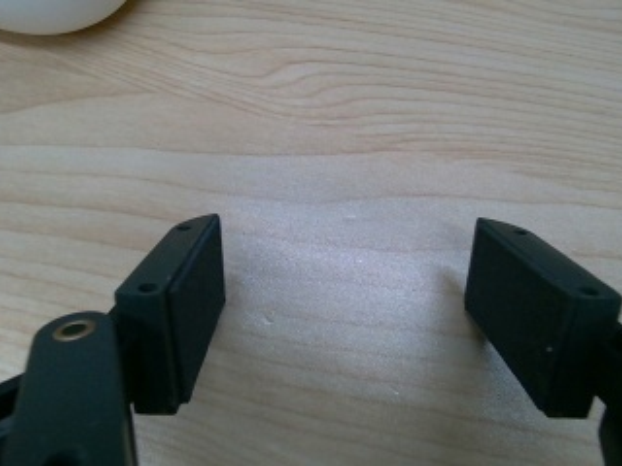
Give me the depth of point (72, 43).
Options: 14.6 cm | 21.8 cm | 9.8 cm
14.6 cm
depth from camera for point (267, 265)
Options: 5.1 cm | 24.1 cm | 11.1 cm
11.1 cm
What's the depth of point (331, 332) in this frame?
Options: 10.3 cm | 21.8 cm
10.3 cm
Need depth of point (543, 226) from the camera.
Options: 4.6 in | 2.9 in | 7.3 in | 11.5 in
4.6 in
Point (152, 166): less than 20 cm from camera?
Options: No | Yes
Yes
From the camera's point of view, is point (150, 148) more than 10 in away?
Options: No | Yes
No
